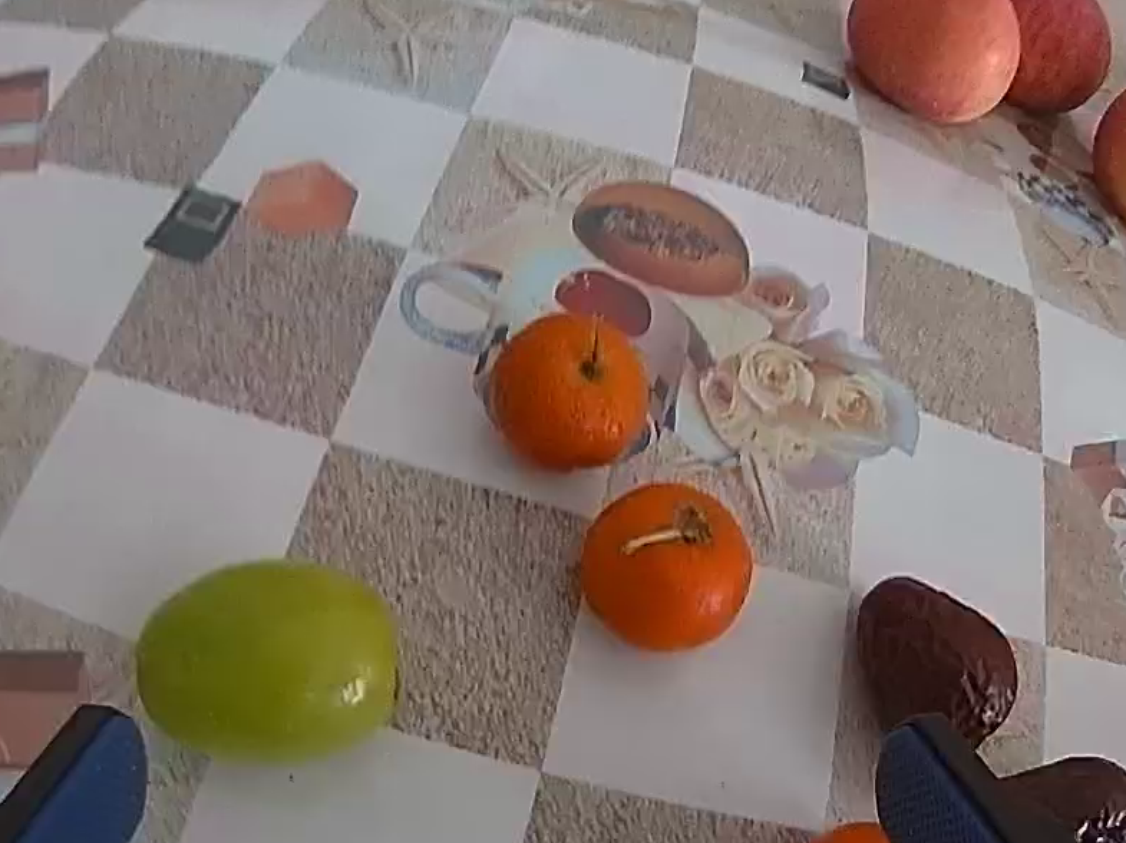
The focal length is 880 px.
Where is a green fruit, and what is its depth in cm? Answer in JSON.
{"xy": [270, 658], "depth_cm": 14.7}
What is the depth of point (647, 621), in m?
0.176
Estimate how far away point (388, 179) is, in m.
0.249
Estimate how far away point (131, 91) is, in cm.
25.4
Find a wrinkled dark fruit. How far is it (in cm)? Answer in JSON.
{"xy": [931, 651], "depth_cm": 17.2}
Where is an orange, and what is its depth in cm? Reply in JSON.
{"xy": [669, 561], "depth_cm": 17.2}
